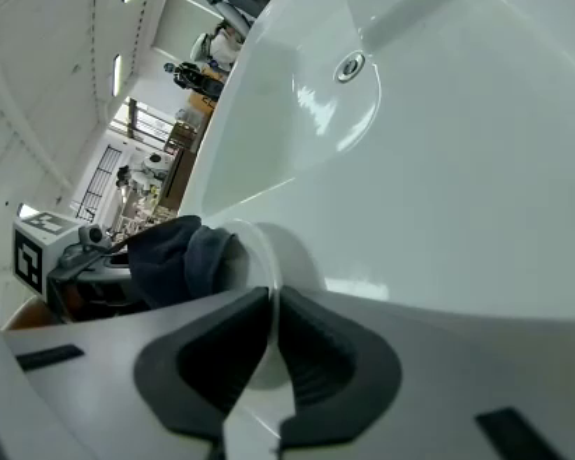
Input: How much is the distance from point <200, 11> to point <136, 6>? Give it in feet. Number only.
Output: 4.9
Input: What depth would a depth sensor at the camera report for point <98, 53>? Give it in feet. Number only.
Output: 6.9
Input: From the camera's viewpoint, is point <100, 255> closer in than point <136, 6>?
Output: yes
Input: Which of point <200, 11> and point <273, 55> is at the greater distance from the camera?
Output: point <200, 11>
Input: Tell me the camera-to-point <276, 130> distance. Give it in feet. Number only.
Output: 1.4
